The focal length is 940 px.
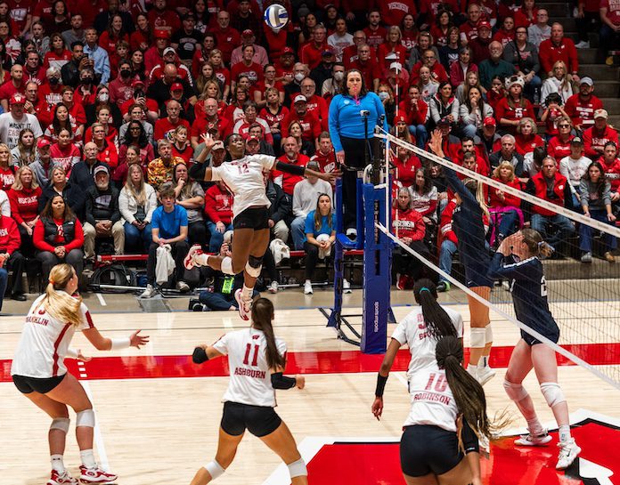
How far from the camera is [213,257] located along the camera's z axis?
11133 millimetres

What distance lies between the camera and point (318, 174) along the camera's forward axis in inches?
391

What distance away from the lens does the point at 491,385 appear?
9820 mm

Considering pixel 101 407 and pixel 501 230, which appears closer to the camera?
pixel 101 407

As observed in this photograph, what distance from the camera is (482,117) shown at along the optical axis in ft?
54.9

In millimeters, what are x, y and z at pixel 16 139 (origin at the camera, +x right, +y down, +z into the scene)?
(-4774, -1681, 15227)

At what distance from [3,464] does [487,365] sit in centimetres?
473

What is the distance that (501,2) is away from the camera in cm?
1989

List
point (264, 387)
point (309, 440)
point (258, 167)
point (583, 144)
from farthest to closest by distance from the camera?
point (583, 144), point (258, 167), point (309, 440), point (264, 387)

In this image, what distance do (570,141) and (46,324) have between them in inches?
459

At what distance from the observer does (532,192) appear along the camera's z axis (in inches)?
604

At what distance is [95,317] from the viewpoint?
1276 cm

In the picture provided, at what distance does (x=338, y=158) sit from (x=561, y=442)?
5.04m

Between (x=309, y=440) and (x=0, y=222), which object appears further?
(x=0, y=222)

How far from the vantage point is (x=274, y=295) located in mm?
14172

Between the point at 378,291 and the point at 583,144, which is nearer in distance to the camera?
the point at 378,291

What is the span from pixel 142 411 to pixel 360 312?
15.6 feet

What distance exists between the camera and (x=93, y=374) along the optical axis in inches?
402

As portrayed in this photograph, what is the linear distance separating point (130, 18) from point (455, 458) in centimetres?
1411

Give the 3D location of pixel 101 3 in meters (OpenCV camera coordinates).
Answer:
(-4.10, -4.73, 18.47)

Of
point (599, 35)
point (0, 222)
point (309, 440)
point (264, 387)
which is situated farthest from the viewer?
point (599, 35)

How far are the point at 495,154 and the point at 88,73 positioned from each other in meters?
7.10

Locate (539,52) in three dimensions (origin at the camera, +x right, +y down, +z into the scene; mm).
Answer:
(4537, -3753, 18516)
